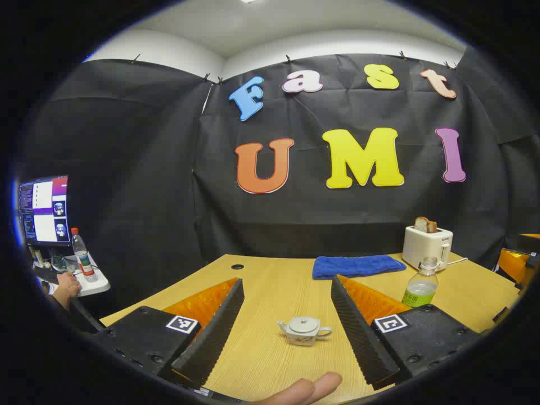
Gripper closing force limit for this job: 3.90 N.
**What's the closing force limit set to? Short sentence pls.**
The closing force limit is 3.90 N.

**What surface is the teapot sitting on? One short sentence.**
It's on a light wood-look table.

**does the folded blue towel at (358, 265) sit closer to the lens than the white toaster at (427, 246) does**
No.

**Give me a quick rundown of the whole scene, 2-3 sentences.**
A fisheye view shows gripper jaws over a tabletop with a teapot, a bottle, a towel and a toaster holding bread. Behind it, black fabric covers the walls and has big colourful letters on it. Off to the left there's a lit screen and another bottle, and someone's fingers show at the bottom edge.

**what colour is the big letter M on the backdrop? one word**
Yellow

